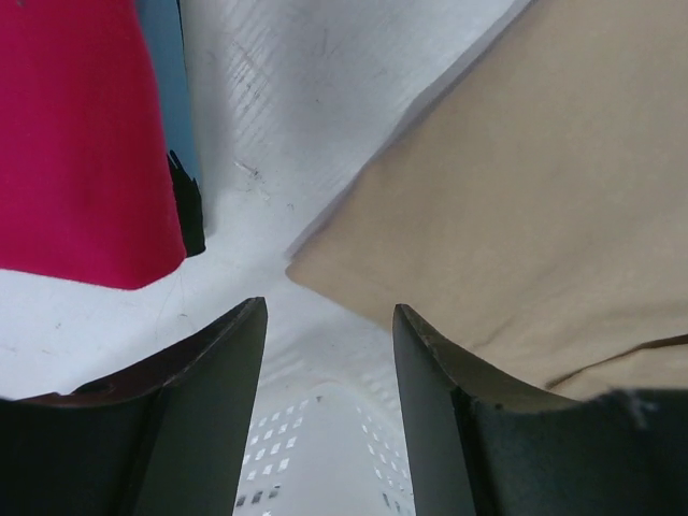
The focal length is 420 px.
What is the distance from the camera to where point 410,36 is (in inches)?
6.00

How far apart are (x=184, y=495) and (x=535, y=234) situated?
181 mm

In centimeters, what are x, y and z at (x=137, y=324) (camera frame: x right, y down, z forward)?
(-11.6, 3.5, 23.8)

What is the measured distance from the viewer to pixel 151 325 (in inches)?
9.39

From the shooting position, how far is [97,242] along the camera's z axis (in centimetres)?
13.8

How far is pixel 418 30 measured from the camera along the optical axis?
151mm

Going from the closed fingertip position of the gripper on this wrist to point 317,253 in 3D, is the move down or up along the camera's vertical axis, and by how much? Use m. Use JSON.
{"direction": "up", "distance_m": 0.022}

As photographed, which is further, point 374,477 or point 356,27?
point 374,477

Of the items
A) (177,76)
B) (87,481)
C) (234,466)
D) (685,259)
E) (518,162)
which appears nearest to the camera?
(87,481)

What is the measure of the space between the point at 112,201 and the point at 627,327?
258 mm

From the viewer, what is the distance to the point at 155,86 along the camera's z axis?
12.5 cm

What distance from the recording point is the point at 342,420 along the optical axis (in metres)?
0.230

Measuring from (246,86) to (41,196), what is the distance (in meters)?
0.081

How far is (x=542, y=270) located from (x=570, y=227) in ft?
0.085

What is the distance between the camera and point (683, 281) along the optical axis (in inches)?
8.42

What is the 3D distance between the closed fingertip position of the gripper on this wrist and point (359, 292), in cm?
7.4

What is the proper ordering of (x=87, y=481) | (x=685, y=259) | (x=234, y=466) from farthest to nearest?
(x=685, y=259)
(x=234, y=466)
(x=87, y=481)

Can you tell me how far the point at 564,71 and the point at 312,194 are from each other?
11.1cm

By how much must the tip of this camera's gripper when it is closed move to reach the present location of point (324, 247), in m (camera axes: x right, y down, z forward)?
(-0.004, -0.024, 0.057)

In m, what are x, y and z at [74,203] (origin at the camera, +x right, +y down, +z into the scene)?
(-0.084, -0.019, 0.132)

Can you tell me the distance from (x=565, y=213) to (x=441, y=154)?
67 millimetres

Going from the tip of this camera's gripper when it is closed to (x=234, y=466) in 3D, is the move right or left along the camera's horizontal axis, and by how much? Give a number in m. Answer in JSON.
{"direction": "left", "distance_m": 0.024}

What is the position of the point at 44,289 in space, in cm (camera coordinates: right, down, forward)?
(-15.9, 1.4, 22.4)

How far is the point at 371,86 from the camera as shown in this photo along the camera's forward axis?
0.163 meters

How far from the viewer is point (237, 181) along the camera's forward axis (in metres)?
0.187

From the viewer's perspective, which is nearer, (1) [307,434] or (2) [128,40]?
(2) [128,40]

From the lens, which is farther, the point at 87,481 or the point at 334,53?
the point at 334,53
